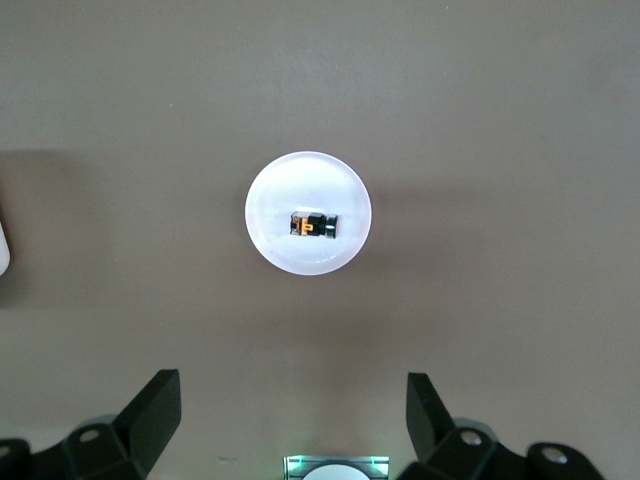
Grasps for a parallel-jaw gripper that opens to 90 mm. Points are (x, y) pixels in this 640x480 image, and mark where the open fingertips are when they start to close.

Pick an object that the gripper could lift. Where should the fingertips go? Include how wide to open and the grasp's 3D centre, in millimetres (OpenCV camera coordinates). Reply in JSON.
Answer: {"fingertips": [[330, 251], [339, 269]], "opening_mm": 34, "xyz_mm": [19, 29, 598]}

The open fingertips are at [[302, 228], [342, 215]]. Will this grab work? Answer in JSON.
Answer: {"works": false, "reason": "finger_hits_object"}

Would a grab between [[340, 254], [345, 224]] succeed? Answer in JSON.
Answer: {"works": false, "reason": "slips"}

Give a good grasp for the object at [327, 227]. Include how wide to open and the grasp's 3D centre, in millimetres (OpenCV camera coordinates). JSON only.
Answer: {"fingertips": [[313, 237], [315, 206]], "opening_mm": 47, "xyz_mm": [-12, -28, 574]}

